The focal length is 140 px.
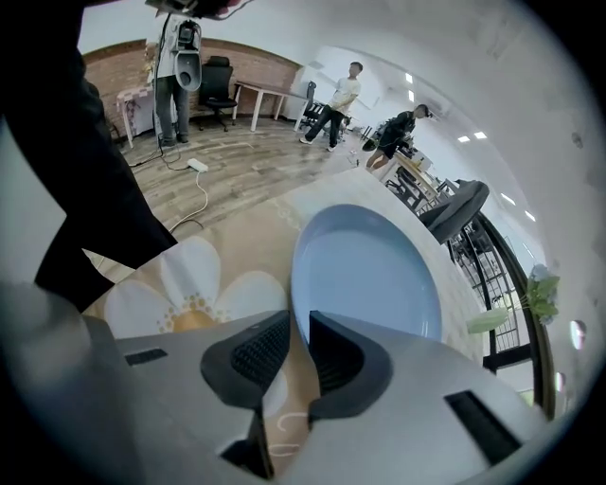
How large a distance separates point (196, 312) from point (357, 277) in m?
0.18

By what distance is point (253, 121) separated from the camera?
1.93m

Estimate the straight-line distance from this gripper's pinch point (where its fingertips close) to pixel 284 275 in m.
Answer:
0.05

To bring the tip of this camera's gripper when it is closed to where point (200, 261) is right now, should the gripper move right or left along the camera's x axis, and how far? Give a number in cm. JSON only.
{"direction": "left", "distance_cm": 9.3}

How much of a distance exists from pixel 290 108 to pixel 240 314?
418.0 centimetres

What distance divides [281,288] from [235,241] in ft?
0.23

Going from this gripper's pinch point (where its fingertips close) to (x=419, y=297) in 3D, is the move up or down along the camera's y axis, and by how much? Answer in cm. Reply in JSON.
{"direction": "down", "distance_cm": 3.7}

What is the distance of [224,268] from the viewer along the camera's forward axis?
0.13 m

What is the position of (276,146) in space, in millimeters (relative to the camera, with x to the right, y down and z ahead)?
(-420, -1489, 1982)

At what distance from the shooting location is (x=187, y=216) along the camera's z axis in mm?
909

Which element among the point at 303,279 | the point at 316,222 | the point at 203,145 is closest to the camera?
the point at 303,279

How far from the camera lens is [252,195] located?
1.24 meters

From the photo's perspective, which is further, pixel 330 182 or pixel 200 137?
pixel 200 137

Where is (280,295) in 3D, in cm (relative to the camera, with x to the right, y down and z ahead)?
(-2.2, 5.3, 13.5)

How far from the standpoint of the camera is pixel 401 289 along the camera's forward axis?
192 mm

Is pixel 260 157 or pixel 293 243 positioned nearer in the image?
pixel 293 243

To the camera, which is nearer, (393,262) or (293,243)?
(293,243)

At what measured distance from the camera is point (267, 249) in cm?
15.6

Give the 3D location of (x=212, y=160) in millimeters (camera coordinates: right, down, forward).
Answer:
(-1016, -910, 1327)

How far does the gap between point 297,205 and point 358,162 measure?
346.0 centimetres

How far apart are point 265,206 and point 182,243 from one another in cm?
11.2

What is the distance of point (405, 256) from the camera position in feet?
0.71

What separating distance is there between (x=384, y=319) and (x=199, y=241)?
0.788 feet

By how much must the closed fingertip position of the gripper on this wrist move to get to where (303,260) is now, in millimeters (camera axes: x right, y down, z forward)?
(8, -31, 51)

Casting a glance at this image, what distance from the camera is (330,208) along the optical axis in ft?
0.58

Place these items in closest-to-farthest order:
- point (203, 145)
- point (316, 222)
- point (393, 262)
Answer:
point (316, 222) → point (393, 262) → point (203, 145)

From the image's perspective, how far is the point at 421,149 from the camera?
289.1 cm
